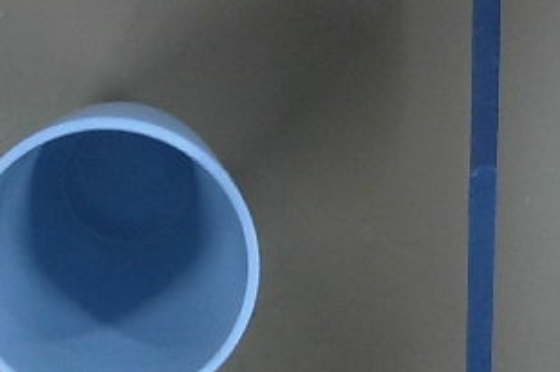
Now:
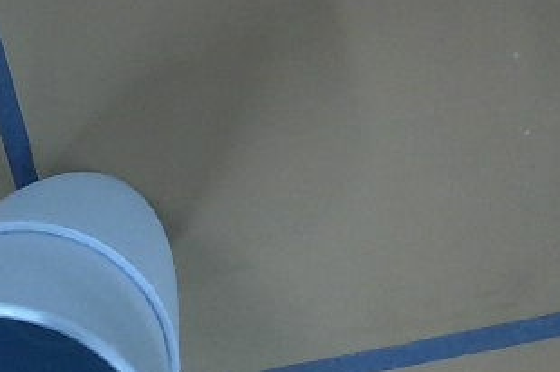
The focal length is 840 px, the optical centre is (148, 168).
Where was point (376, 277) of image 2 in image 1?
out of view
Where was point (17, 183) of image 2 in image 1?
out of view
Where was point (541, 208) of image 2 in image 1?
out of view
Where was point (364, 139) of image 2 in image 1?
out of view
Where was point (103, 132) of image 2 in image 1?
out of view
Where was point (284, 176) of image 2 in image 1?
out of view
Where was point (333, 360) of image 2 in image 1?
out of view
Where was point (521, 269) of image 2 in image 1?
out of view
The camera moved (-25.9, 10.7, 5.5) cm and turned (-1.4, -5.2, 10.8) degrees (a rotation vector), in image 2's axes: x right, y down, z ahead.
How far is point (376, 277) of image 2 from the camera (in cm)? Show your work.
In image 1: out of view, so can't triangulate
Depth ≈ 31.8 cm
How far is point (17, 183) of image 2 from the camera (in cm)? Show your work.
In image 1: out of view, so can't triangulate
Depth ≈ 32.0 cm
